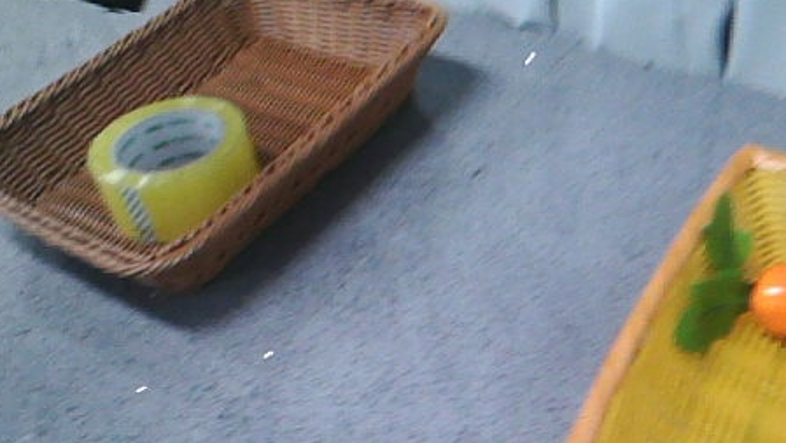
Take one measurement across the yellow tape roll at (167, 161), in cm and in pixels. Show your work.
Real size ~ 10.5 cm
Edge pixels: (106, 199), (245, 129)
Apparent size = sqrt((245 - 106)**2 + (199 - 129)**2) = 156 px
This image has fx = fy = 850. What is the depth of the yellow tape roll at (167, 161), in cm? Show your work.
Depth = focal length * real size / apparent size = 850 * 10.5 / 156 = 57.2 cm
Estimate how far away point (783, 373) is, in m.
0.48
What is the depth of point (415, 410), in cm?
50.2
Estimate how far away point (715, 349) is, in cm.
49.3
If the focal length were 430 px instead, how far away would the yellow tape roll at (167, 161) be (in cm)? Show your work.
Depth = focal length * real size / apparent size = 430 * 10.5 / 156 = 28.9 cm
